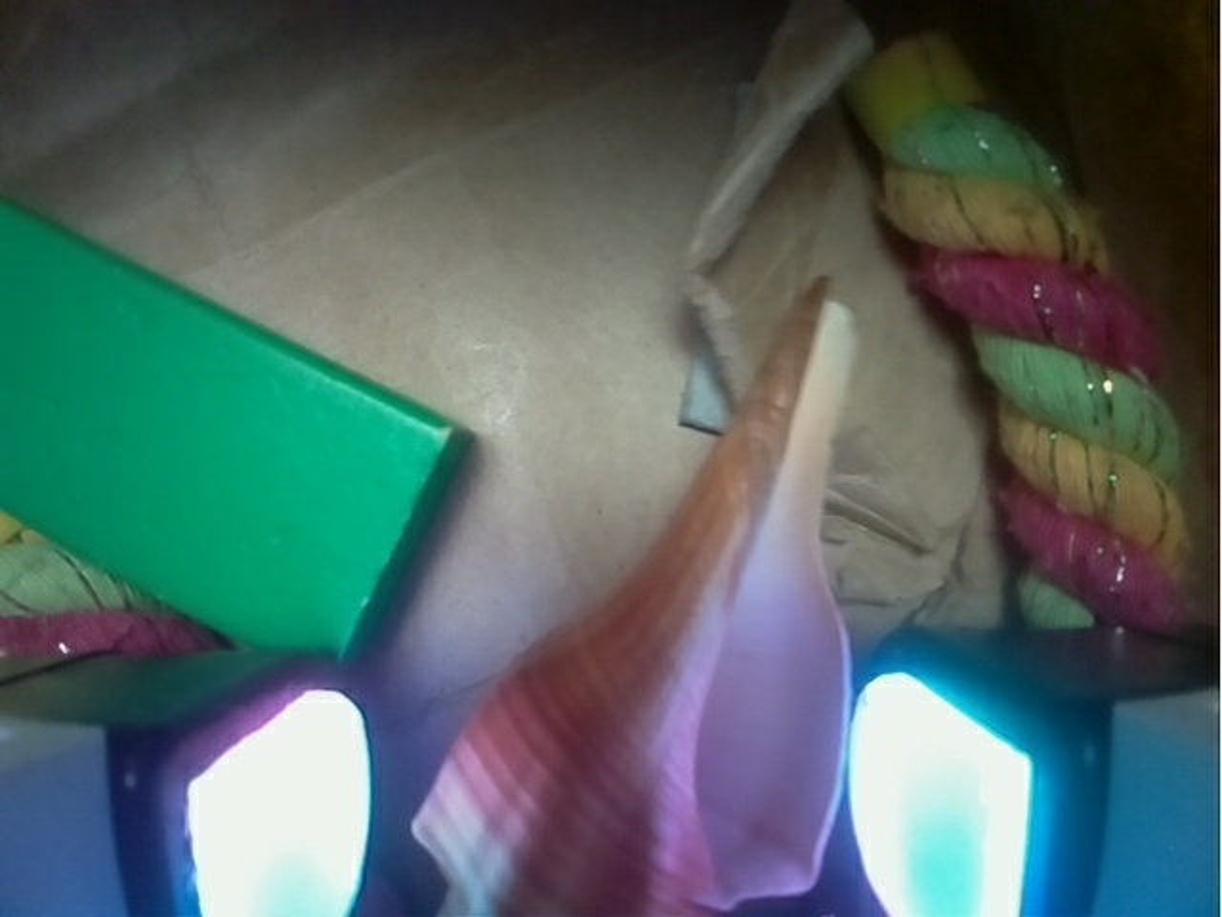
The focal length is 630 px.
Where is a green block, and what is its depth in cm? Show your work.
Pixel: (231, 472)
Opposite edges: (111, 572), (237, 318)
Span in the image = √((237 - 111)² + (572 - 318)²) = 284 px
Physical span ≈ 3.2 cm
Distance = focal length × physical span / span in the image = 630 × 3.2 / 284 = 7.1 cm
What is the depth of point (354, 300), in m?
0.07
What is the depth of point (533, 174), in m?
0.08
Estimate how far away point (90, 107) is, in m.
0.08
